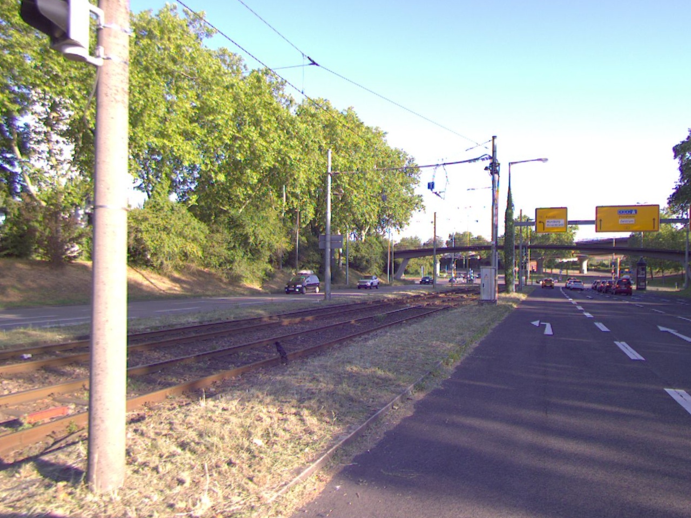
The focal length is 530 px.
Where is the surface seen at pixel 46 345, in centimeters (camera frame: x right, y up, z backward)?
(-602, -169, -1108)

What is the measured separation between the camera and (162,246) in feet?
130

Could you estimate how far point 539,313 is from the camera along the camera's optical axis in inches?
803

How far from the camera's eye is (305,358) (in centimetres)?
882

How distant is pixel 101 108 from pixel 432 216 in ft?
183

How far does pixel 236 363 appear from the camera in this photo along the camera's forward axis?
9.64 metres

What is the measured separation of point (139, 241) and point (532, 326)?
3244 centimetres

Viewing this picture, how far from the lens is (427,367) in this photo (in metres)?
8.09

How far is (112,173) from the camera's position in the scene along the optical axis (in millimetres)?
3525

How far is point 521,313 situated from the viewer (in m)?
20.0

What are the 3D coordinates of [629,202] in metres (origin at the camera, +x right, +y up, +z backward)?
(21.91, 4.23, -40.04)

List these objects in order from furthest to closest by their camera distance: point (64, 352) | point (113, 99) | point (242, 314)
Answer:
point (242, 314) → point (64, 352) → point (113, 99)

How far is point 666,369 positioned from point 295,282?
133 ft

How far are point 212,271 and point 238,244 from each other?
3691 millimetres

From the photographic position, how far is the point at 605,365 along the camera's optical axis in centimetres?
898

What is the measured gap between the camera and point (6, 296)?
28.0 m

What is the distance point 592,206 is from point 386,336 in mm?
35427

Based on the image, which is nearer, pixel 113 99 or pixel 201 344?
pixel 113 99

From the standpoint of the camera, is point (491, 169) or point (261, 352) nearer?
point (261, 352)

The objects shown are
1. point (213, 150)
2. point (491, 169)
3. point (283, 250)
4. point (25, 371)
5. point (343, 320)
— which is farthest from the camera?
point (283, 250)

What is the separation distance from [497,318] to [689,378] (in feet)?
32.3

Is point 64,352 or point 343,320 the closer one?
point 64,352

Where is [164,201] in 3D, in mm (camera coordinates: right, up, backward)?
(-13702, 4141, -41369)
